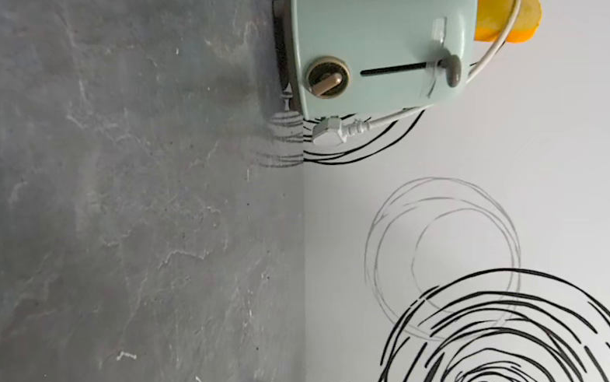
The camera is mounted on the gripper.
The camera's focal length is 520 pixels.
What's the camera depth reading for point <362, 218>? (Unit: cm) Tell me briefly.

Roughly 74.0 cm.

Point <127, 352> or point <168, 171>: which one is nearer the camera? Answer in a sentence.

Point <127, 352> sits closer.

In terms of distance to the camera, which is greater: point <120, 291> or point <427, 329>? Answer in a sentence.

Point <427, 329>, it's more distant.

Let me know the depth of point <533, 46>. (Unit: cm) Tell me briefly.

Roughly 72.9 cm.

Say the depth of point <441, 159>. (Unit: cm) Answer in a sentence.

I'd say 73.5 cm.

